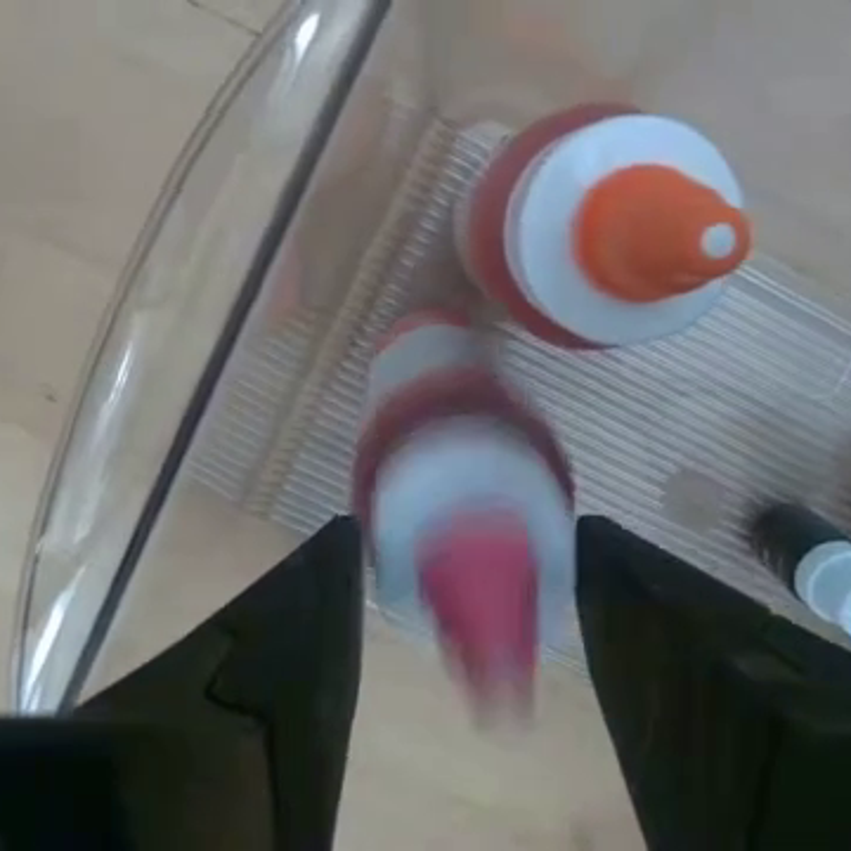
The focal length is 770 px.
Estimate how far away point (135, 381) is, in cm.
19.5
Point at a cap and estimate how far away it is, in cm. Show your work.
Pixel: (478, 575)
Opposite edges: (433, 613), (535, 613)
Apparent size = 535 − 433 = 102 px
Actual size ≈ 1.2 cm
Depth = focal length × actual size ÷ apparent size = 770 × 1.2 ÷ 102 = 9.1 cm
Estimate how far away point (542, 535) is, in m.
0.097
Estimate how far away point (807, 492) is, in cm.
20.2
